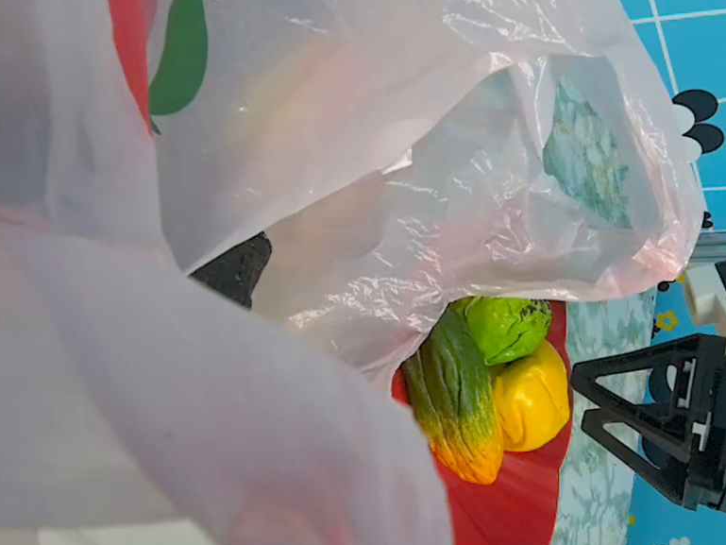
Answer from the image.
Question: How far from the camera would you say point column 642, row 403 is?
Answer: 40 cm

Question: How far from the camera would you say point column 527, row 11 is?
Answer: 21 cm

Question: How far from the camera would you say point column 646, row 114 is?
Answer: 25 cm

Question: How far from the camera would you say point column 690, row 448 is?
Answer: 34 cm

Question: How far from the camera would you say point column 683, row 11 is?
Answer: 63 cm

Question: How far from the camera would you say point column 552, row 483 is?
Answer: 47 cm

